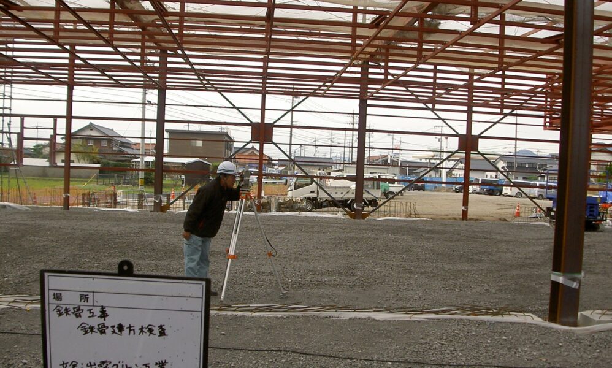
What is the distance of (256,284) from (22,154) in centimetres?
1341

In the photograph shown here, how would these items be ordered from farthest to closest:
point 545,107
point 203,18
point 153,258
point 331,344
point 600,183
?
point 600,183 → point 545,107 → point 203,18 → point 153,258 → point 331,344

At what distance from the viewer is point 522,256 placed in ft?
30.7

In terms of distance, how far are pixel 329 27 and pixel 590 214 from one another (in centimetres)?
1022

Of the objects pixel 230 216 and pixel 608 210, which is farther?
pixel 608 210

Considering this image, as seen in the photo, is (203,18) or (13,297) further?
(203,18)

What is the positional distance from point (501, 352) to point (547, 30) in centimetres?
792

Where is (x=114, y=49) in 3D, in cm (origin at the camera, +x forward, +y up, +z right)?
(1033, 303, -431)

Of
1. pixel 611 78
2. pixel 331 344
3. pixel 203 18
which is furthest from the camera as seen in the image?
pixel 611 78

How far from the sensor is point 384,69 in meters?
12.3

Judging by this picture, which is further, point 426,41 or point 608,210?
point 608,210

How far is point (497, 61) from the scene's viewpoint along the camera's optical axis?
11.1 m

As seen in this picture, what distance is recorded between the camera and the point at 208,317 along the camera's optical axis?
82.7 inches

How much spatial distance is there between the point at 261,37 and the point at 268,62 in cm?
142

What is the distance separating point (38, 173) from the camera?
26.6 meters

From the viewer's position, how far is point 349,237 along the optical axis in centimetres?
1044

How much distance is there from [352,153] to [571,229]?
42.9 ft

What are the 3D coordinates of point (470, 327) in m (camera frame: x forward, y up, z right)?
(4.64, -1.46, 1.66)

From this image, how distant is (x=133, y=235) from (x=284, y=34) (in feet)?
17.5

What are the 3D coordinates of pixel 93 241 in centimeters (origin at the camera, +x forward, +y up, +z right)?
(887, -111, -412)

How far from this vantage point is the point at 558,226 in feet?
16.5

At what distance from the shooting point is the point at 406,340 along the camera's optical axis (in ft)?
14.1

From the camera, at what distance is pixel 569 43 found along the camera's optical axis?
4930 millimetres
